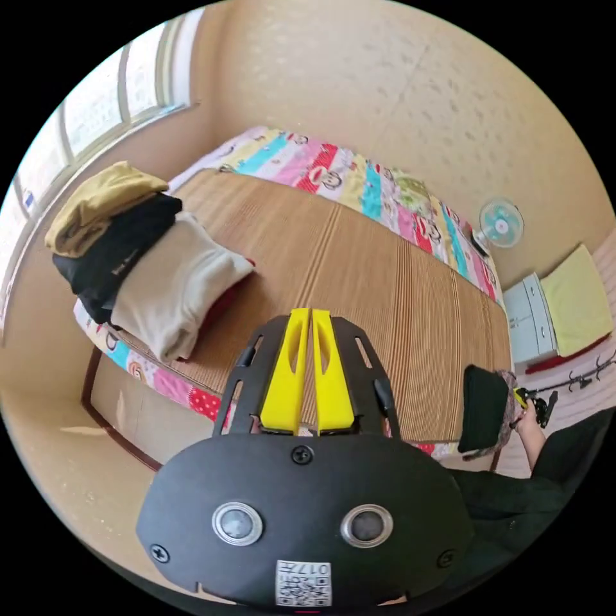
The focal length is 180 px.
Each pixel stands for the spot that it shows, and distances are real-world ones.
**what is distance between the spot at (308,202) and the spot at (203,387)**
34.7 inches

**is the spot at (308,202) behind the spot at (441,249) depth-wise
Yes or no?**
No

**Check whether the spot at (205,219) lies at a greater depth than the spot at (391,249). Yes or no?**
No

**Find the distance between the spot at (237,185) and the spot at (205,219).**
11.0 inches

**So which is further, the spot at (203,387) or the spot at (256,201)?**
The spot at (256,201)

